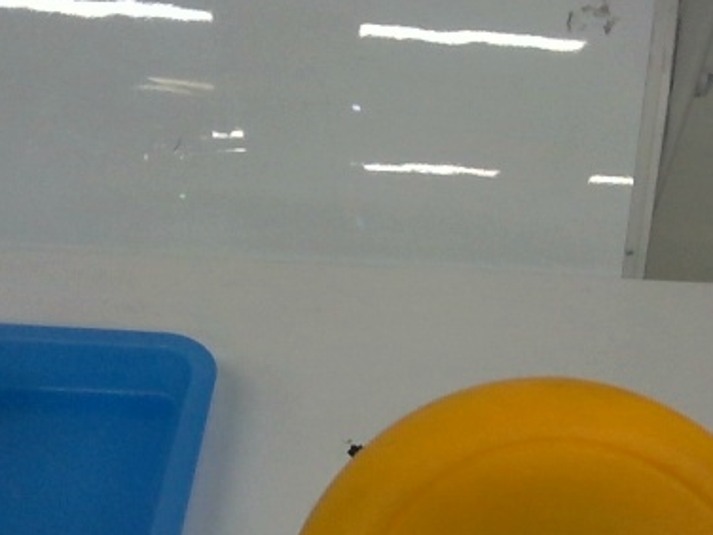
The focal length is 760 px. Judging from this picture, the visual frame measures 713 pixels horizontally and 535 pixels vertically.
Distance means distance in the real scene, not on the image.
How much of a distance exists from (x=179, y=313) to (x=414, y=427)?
1.507 feet

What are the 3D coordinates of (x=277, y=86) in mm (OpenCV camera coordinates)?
(-57, -132, 576)

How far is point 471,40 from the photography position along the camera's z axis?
578 millimetres

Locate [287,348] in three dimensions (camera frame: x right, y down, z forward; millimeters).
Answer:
(-44, 53, 495)

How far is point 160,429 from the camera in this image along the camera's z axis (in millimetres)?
427

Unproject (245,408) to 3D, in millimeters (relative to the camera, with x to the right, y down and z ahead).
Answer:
(-64, 83, 446)

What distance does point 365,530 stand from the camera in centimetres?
7.0

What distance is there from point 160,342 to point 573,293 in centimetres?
30.7

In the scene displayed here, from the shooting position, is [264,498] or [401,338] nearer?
[264,498]

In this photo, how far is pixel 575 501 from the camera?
0.224ft

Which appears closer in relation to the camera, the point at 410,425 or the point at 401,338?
the point at 410,425

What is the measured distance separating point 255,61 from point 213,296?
17.5 centimetres

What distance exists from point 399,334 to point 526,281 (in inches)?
4.97

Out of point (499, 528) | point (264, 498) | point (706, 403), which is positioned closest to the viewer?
point (499, 528)

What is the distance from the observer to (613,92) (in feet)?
1.930

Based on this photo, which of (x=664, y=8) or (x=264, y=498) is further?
(x=664, y=8)

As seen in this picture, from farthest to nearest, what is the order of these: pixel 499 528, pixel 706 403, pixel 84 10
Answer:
pixel 84 10 > pixel 706 403 > pixel 499 528

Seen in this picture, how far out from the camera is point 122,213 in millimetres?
588

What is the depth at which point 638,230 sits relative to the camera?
605 millimetres

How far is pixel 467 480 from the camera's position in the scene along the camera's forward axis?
71 millimetres

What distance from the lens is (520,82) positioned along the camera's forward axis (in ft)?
1.916

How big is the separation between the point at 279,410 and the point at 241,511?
0.074 meters

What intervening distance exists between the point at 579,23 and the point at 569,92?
0.050 m
